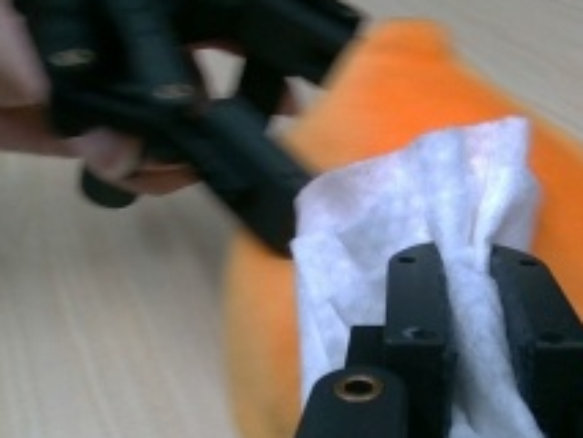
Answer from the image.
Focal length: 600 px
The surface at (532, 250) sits 120 mm from the camera.
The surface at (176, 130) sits 149 mm from the camera.
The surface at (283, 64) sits 206 mm from the camera.
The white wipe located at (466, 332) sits 83 mm from the camera.
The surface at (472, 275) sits 94 mm from the camera.
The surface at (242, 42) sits 207 mm from the camera.
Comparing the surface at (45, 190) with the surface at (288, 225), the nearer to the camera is the surface at (288, 225).
